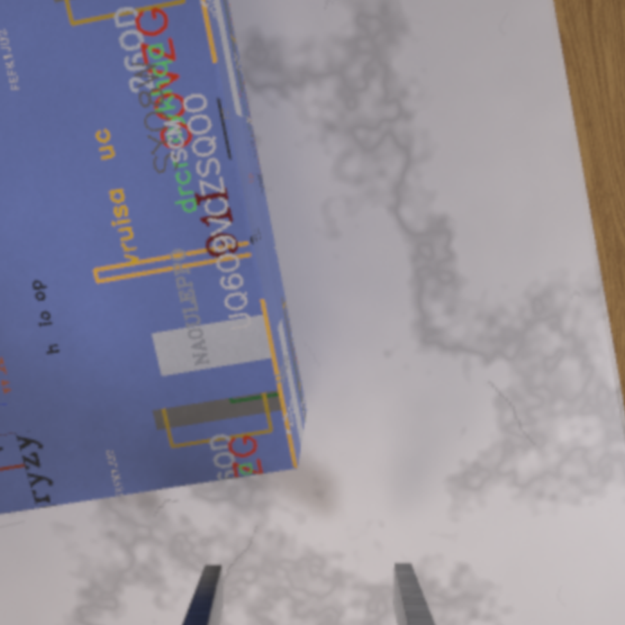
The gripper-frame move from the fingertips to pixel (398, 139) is 2 cm to the right, 11 cm up and 3 cm forward.
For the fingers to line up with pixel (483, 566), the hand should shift 5 cm to the right.
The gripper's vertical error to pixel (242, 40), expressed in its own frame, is 13 cm up.
